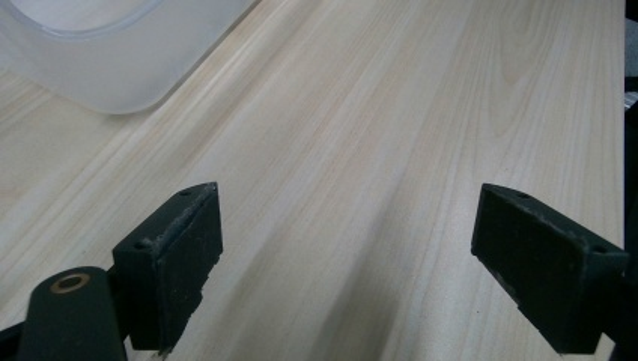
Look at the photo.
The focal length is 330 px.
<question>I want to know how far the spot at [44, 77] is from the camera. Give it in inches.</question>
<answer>5.8 inches.</answer>
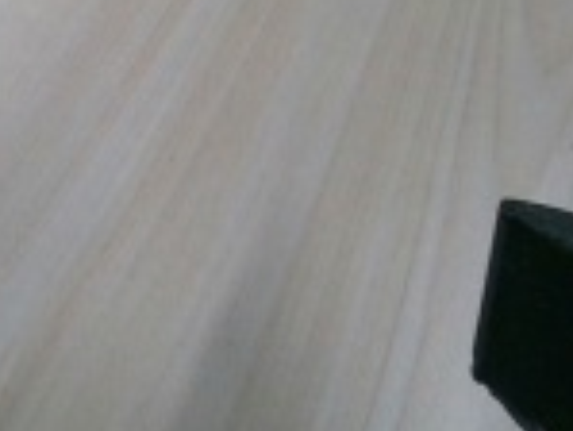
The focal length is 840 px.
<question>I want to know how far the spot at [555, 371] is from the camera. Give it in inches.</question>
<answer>3.7 inches.</answer>
